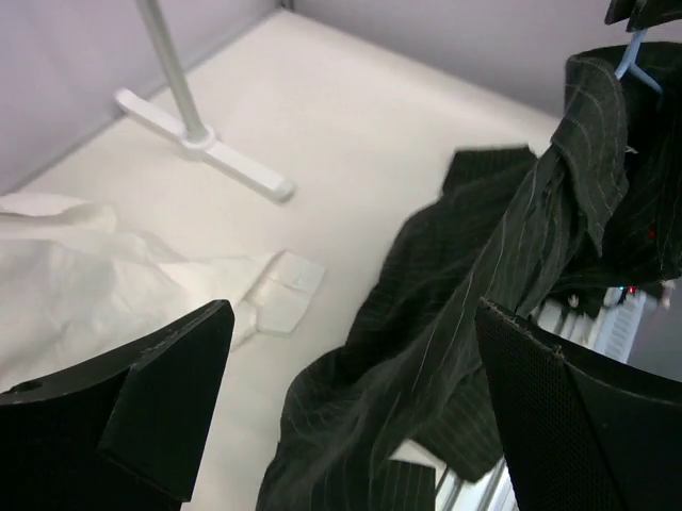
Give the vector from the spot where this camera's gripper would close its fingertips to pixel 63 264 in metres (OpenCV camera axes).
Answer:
(-0.252, -0.012, 0.216)

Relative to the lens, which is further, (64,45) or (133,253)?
(64,45)

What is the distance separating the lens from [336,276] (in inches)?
21.77

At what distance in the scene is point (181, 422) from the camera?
10.8 cm

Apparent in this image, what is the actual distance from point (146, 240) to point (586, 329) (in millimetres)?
570

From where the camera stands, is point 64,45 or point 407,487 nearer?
point 407,487

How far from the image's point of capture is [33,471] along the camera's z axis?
0.202ft

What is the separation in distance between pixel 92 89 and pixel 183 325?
0.724 m

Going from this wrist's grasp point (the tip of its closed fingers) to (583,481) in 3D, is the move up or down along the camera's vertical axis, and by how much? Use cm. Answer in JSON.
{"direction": "down", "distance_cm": 2.4}

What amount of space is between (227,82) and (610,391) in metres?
0.818

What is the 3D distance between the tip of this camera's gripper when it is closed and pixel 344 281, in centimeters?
40.0

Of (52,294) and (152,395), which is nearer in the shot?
(152,395)

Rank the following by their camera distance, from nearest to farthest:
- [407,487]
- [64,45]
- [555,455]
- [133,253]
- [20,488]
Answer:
[20,488]
[555,455]
[407,487]
[133,253]
[64,45]

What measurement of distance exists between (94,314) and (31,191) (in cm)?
36.4

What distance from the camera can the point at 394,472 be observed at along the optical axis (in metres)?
0.424

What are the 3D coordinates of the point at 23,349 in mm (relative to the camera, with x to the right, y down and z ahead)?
(-227, 66, 290)

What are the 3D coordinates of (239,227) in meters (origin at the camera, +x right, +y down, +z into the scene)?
(-0.152, -0.041, 0.592)

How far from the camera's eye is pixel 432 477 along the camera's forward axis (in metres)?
0.425

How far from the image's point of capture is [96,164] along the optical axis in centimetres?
64.9

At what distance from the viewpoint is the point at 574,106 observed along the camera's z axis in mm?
178

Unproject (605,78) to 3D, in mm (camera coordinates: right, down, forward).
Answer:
(113, -77, 179)

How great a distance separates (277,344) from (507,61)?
0.642 m

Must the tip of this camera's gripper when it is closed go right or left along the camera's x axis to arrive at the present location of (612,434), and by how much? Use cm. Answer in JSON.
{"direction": "right", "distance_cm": 4.4}

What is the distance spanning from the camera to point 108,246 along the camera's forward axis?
1.631 feet

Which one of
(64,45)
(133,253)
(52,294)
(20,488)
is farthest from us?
(64,45)

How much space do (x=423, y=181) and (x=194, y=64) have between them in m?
0.506

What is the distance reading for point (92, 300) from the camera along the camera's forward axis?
0.392m
